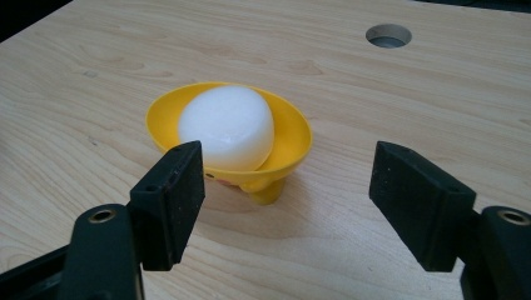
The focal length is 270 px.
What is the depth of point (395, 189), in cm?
8.7
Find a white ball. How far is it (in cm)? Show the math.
Location: (226, 120)
Endpoints: (178, 128), (272, 128)
Span in pixels = 272 - 178 = 94 px
True span ≈ 6.3 cm
Depth = focal length · true span / span in pixels = 270 · 6.3 / 94 = 18.1 cm
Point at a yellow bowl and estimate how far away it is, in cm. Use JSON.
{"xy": [261, 183], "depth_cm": 17.1}
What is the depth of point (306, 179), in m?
0.216
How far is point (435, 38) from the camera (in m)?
0.301
